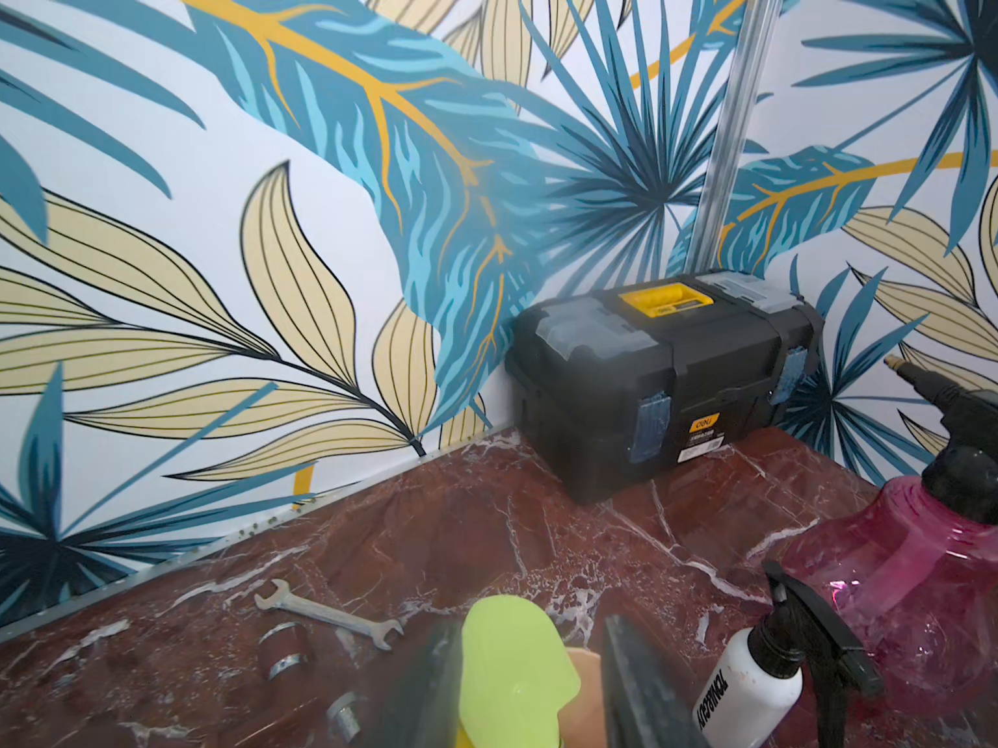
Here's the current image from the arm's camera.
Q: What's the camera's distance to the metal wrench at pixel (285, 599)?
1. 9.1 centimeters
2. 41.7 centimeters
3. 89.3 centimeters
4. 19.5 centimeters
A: 2.
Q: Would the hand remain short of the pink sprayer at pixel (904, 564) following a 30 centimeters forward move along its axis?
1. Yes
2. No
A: 2.
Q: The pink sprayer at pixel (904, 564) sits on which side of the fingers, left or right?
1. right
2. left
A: 1.
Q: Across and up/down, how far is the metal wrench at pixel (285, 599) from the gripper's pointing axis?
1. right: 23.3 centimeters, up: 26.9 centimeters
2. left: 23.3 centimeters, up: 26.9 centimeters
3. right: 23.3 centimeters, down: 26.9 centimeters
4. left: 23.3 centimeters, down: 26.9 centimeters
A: 4.
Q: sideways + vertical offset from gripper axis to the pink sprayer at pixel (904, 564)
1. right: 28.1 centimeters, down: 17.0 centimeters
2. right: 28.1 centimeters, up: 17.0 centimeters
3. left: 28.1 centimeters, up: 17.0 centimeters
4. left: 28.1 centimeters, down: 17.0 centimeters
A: 1.
